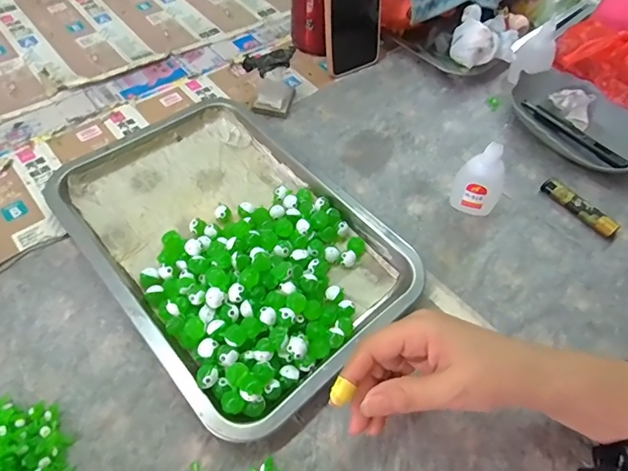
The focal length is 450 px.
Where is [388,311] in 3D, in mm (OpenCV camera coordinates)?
(60, 60, 361)

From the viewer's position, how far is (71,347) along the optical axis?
1.156 feet

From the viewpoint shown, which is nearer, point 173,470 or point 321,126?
point 173,470

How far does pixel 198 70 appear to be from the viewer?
551mm

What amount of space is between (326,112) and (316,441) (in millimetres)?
348

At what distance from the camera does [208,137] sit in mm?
483

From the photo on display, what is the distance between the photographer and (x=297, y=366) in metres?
0.339

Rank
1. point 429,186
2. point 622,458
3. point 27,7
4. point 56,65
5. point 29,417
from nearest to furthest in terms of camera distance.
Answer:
point 622,458, point 29,417, point 429,186, point 56,65, point 27,7

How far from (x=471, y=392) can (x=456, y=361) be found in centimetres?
1.8

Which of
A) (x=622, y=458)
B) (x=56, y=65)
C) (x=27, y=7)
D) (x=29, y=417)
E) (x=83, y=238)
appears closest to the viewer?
(x=622, y=458)

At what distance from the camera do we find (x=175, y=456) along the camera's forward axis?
1.034 feet

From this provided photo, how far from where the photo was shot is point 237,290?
1.144 feet

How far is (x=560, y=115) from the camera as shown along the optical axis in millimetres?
526

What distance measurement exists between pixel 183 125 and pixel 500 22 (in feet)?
1.399

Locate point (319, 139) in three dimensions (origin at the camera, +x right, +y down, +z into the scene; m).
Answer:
(0.006, -0.106, 0.488)

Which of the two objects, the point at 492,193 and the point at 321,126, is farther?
the point at 321,126

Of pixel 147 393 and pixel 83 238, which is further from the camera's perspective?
pixel 83 238

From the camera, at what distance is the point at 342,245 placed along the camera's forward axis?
0.410m

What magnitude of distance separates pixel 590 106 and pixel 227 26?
0.475m

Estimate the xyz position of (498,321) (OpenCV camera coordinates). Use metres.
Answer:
(0.157, 0.073, 0.382)

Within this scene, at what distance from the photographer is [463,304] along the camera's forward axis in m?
0.389

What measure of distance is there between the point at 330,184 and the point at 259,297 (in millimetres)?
135
